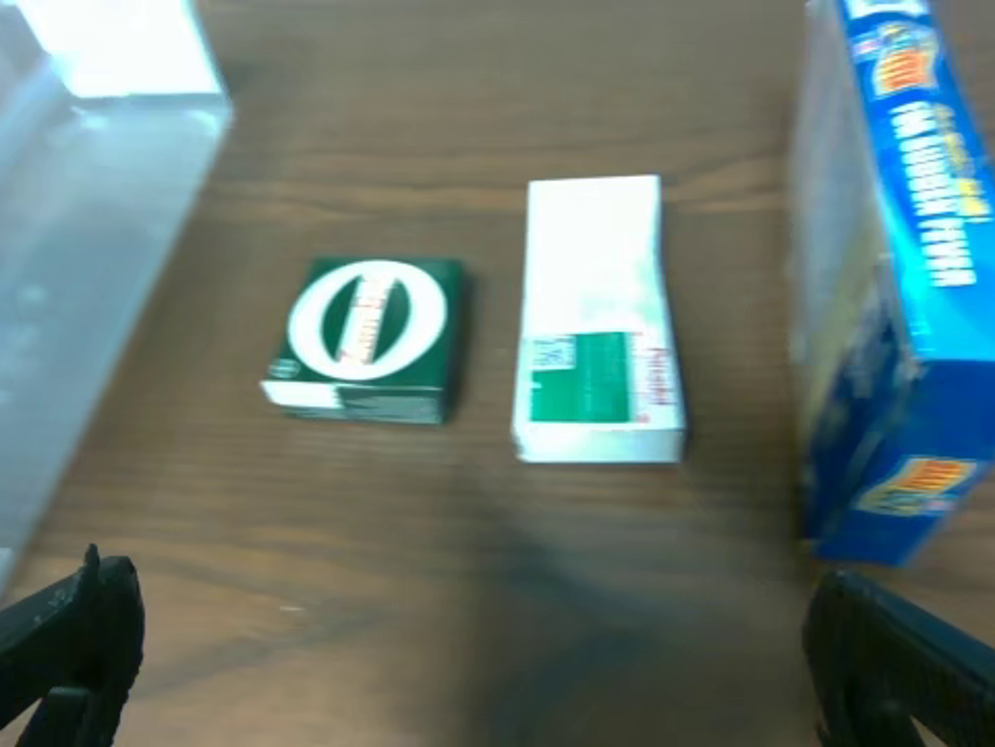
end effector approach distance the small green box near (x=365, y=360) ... 14 cm
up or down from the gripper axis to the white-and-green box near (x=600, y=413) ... Down
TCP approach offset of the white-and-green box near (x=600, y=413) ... 12 cm
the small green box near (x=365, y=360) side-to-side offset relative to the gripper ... Left: 4 cm
